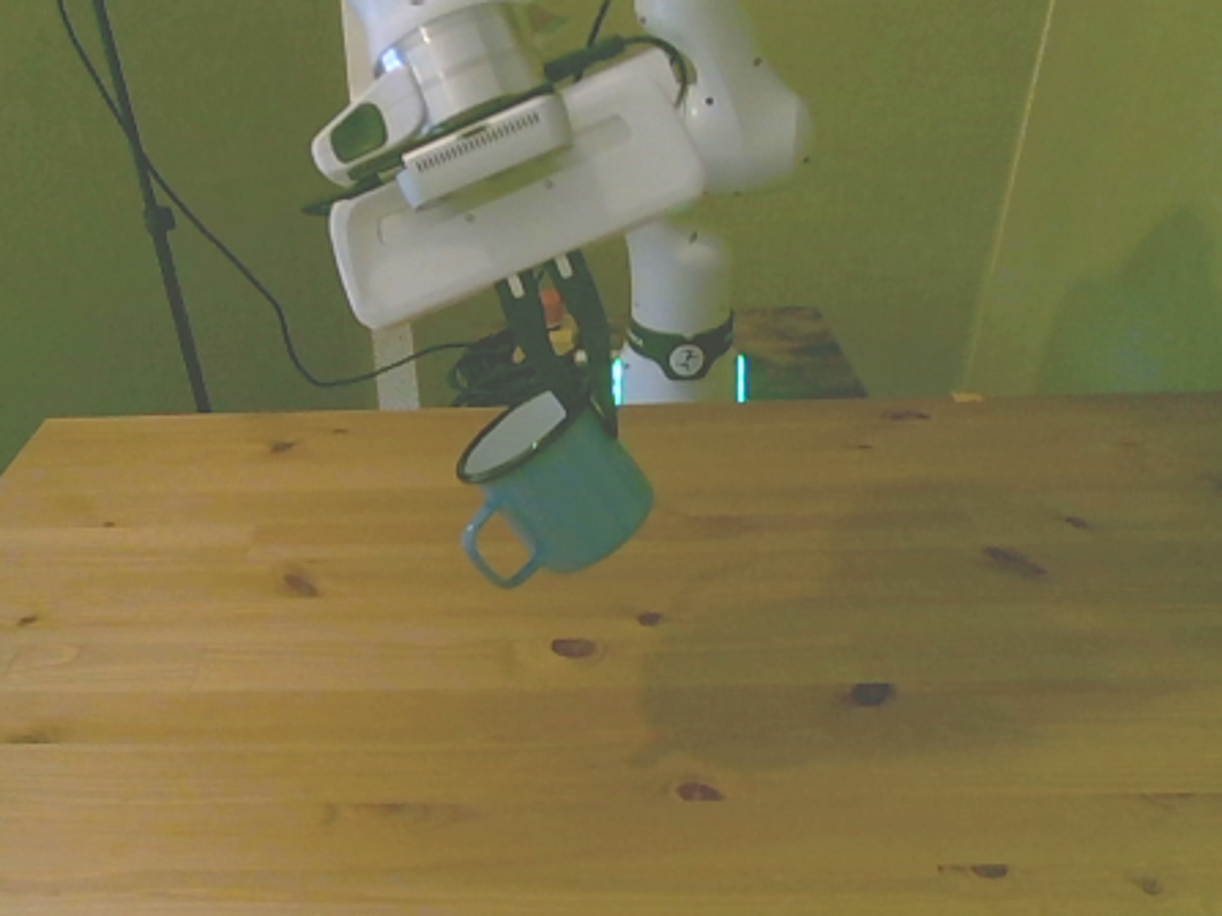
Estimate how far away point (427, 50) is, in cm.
52.4
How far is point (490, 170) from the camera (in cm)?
55.7
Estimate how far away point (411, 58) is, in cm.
52.8
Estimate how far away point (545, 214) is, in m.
0.554
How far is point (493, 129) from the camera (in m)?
0.539
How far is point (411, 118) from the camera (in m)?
0.535
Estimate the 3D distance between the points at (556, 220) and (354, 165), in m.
0.108
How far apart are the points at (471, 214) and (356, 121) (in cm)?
7.4
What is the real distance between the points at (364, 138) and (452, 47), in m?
0.063
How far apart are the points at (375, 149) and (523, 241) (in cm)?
8.9
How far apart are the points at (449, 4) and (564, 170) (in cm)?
9.7
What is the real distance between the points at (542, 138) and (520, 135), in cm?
1.3
